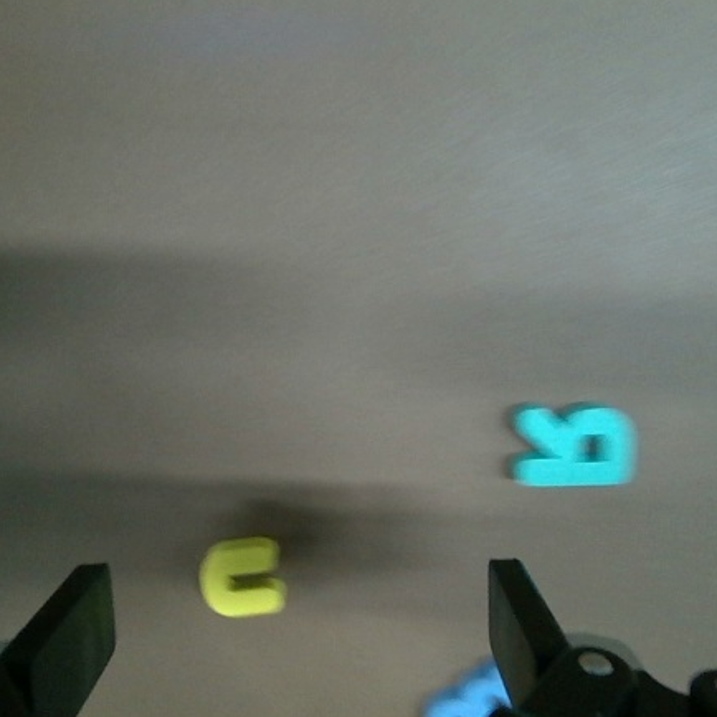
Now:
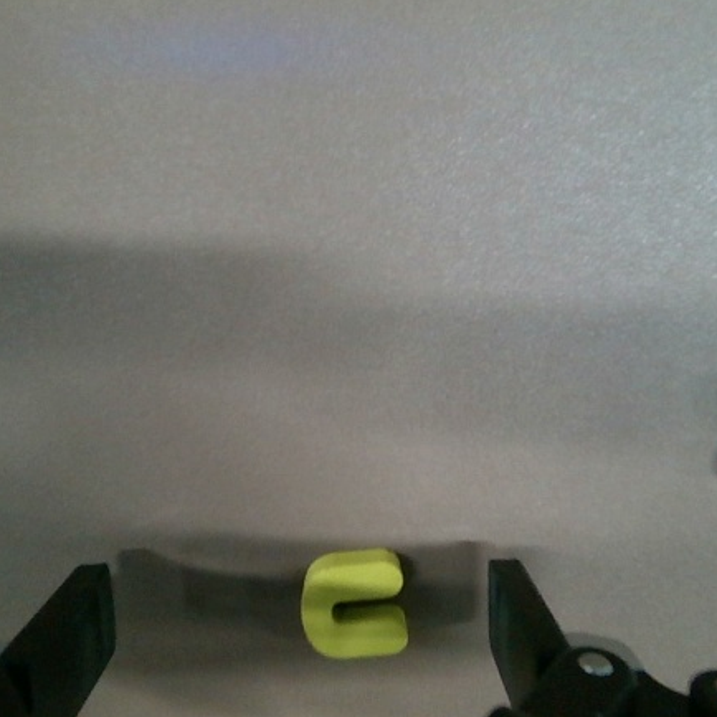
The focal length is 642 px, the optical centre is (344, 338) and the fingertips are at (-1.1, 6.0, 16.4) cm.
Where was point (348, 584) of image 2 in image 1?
[237, 562]
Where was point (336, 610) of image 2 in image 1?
[229, 580]
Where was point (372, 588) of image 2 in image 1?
[255, 565]
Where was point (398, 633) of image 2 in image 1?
[277, 597]
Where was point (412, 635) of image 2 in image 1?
[289, 598]
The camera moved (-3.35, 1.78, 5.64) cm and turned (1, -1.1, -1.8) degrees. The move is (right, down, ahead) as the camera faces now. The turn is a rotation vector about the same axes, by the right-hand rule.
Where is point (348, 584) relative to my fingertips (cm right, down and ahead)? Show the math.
Match in image 1: (237, 562)
Lens distortion: small
Corrected for the turn = (237, 562) rotated by (-1, 1.1, 1.8) degrees = (242, 571)
Parallax in x = 242 − 348 = -106 px
Pixels from centre = 242 − 344 = -102 px
Depth = (focal length × move right − pixels from centre × move ahead) / parallax = (642 × (-3.35) − (-102) × 5.64) / (-106) = (-2150.7 − (-575.28)) / (-106) = -1575.42 / (-106) = 14.9 cm
Right of the camera = (x − centre x) × depth / focal length = (348 − 344) × 14.9 / 642 = 0.1 cm
Down from the camera = (y − centre y) × depth / focal length = (584 − 338) × 14.9 / 642 = 5.7 cm
From the fingertips = (right, down, depth) − fingertips = (0.1, 5.7, 14.9) − (-1.1, 6.0, 16.4) = (1.2, -0.3, -1.5) cm
Would closing now pinch that exact spot? yes
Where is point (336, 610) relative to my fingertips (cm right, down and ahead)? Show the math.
Match in image 1: (229, 580)
Lens distortion: small
Corrected for the turn = (229, 580) rotated by (-1, 1.1, 1.8) degrees = (233, 588)
Parallax in x = 233 − 336 = -103 px
Pixels from centre = 233 − 344 = -111 px
Depth = (focal length × move right − pixels from centre × move ahead) / parallax = (642 × (-3.35) − (-111) × 5.64) / (-103) = (-2150.7 − (-626.04)) / (-103) = -1524.66 / (-103) = 14.8 cm
Right of the camera = (x − centre x) × depth / focal length = (336 − 344) × 14.8 / 642 = -0.2 cm
Down from the camera = (y − centre y) × depth / focal length = (610 − 338) × 14.8 / 642 = 6.3 cm
From the fingertips = (right, down, depth) − fingertips = (-0.2, 6.3, 14.8) − (-1.1, 6.0, 16.4) = (0.9, 0.3, -1.6) cm
Would closing now pinch that exact spot? yes
